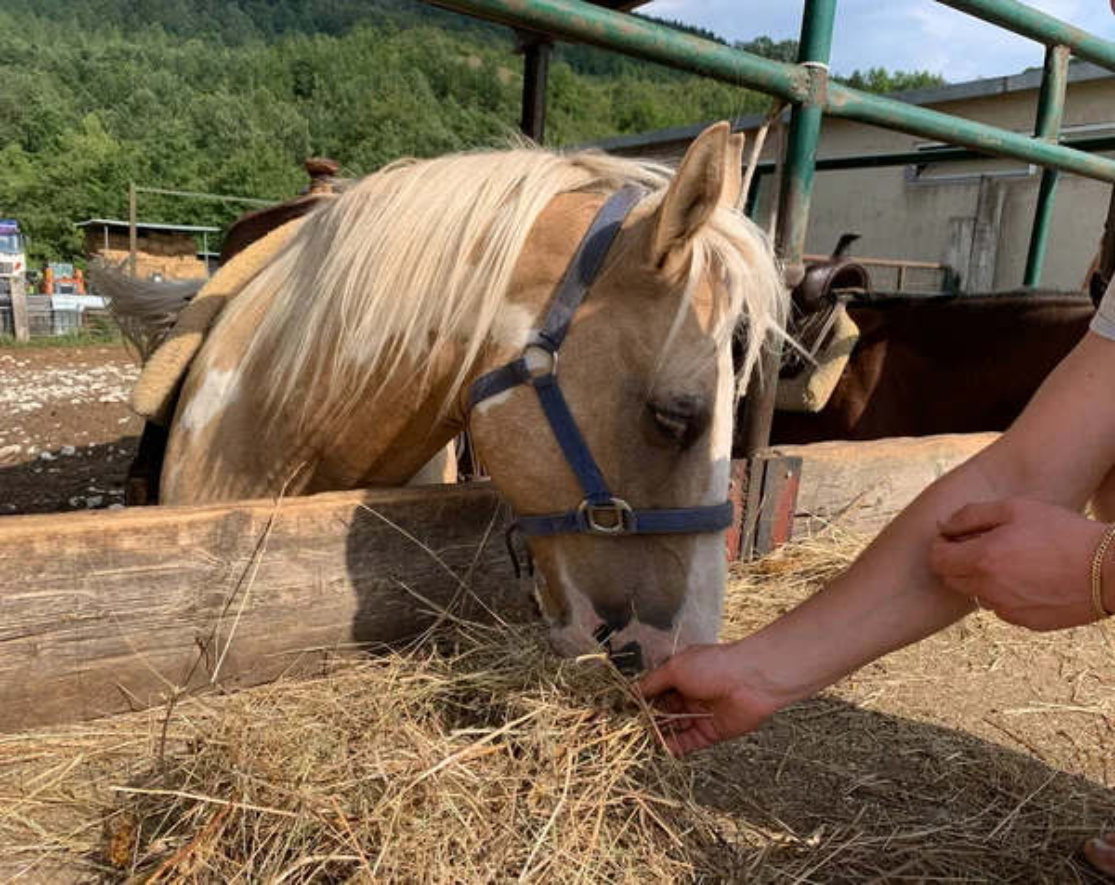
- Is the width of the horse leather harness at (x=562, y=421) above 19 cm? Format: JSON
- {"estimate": true}
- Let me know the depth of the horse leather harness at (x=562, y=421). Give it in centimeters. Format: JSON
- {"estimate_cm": 127.5}
